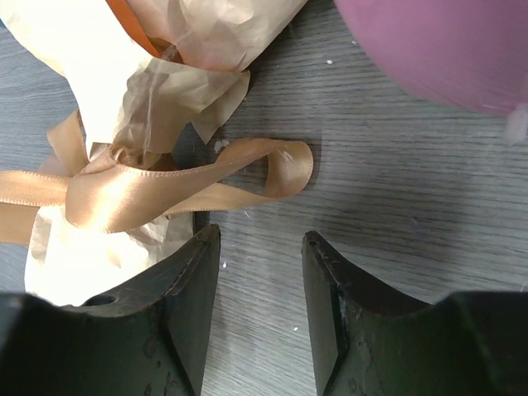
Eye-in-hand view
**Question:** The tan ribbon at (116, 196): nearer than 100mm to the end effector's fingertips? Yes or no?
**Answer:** Yes

